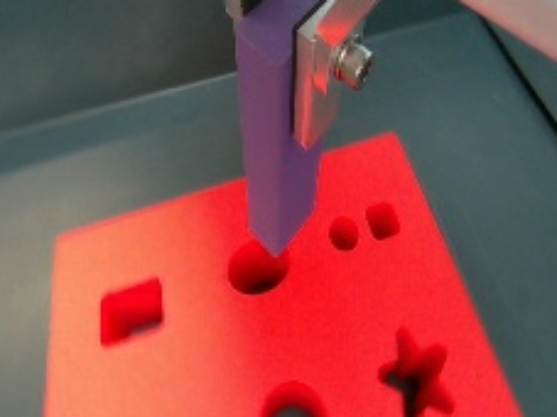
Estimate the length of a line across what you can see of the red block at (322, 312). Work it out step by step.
Real span ≈ 23.6 cm
Opposite edges: (52, 312), (474, 312)
Apparent span = 474 - 52 = 422 px
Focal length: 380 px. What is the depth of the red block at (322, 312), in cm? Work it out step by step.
Distance from the camera = focal length * real span / apparent span = 380 * 23.6 / 422 = 21.3 cm
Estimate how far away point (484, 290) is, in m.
0.26
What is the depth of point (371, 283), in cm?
21.7
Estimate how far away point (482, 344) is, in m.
0.20
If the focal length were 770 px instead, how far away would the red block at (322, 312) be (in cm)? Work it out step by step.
Distance from the camera = focal length * real span / apparent span = 770 * 23.6 / 422 = 43.1 cm
